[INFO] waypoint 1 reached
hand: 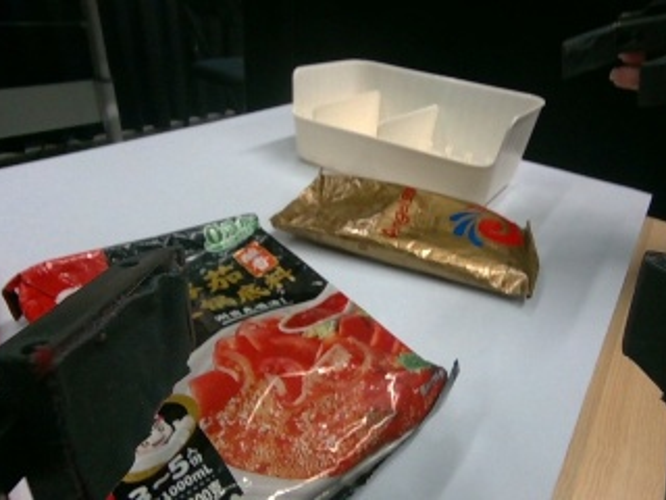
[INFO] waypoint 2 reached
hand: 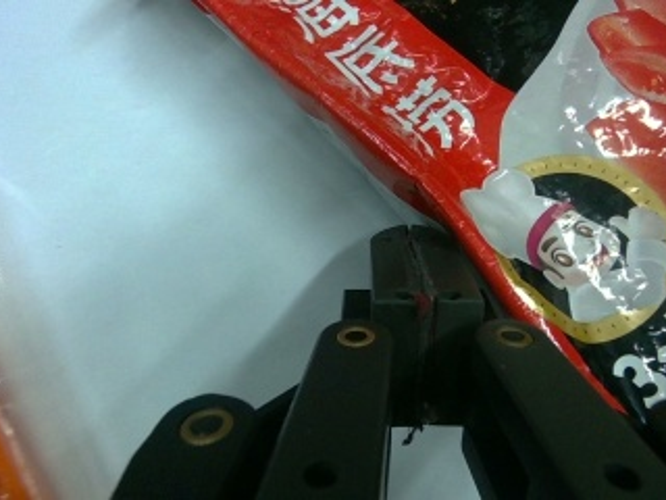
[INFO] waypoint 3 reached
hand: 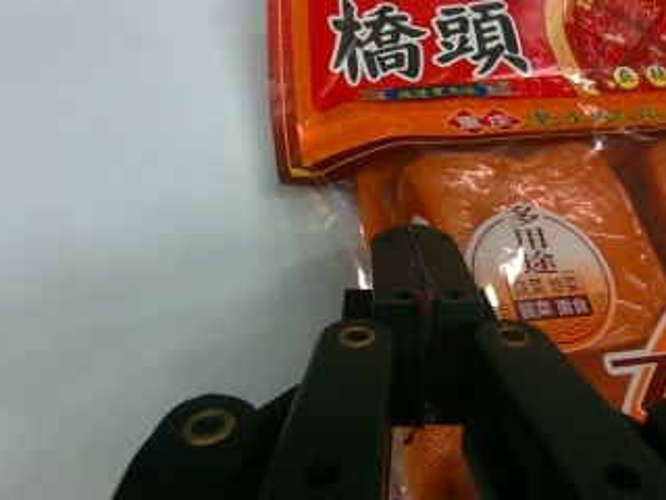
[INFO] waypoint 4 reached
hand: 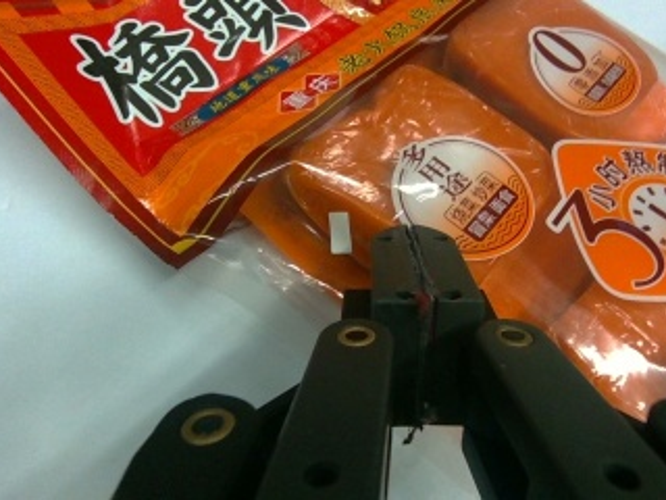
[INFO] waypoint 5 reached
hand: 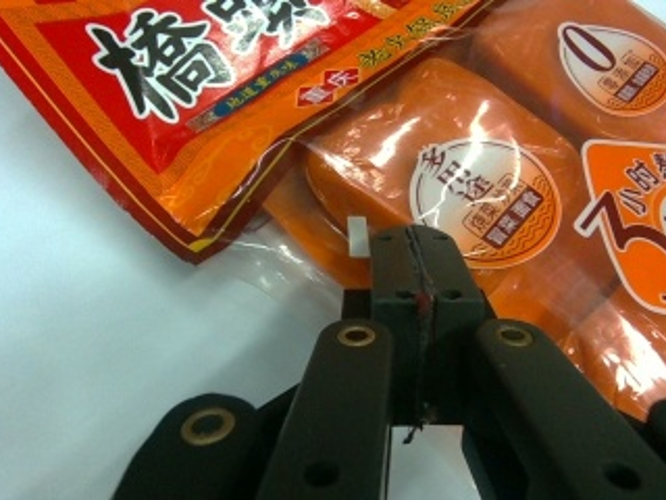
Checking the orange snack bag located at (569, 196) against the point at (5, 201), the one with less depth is the orange snack bag located at (569, 196).
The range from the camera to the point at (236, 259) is 12.1 cm.
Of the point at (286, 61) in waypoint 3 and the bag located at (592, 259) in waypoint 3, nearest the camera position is the bag located at (592, 259) in waypoint 3.
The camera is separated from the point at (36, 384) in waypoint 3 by 11.0 cm.
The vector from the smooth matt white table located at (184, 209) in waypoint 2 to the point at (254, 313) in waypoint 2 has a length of 3.4 cm.
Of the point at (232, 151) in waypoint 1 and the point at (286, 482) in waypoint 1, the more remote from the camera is the point at (232, 151) in waypoint 1.
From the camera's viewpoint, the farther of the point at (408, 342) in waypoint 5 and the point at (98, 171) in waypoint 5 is the point at (98, 171) in waypoint 5.
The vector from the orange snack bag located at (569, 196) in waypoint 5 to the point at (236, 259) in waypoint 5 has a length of 8.3 cm.
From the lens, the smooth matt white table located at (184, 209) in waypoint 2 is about 12.2 cm away.
